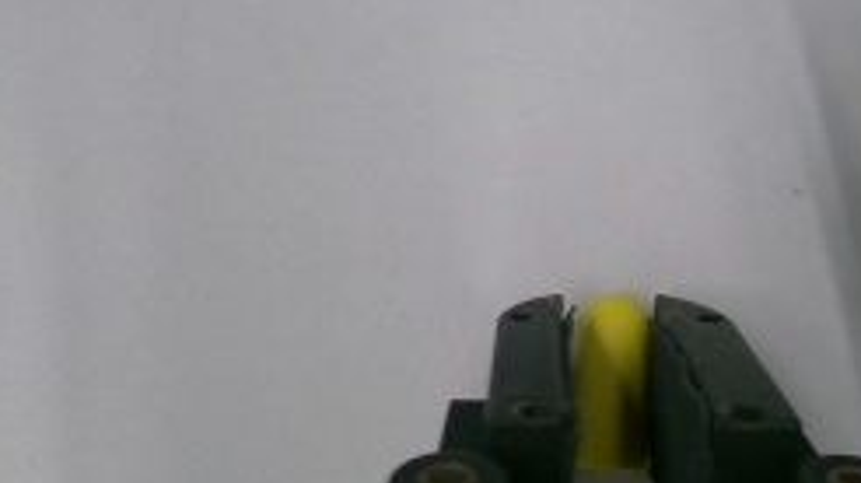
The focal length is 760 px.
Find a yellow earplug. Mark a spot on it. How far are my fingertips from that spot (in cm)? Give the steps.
Where the fingertips would meet: at (591, 345), depth ≈ 11.2 cm
Yellow earplug: at (610, 320), depth ≈ 9.1 cm
Forward = object depth − fingertip depth = 9.1 − 11.2 = -2.1 cm
Right of the fingertips ≈ 0.1 cm
Down from the fingertips ≈ -0.4 cm
Straight-line distance = √(forward² + right² + down²) = √((-2.1)² + 0.1² + (-0.4)²) = 2.1 cm
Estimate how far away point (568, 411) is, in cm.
7.0
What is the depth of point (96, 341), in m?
0.12
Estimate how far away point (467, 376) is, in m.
0.12
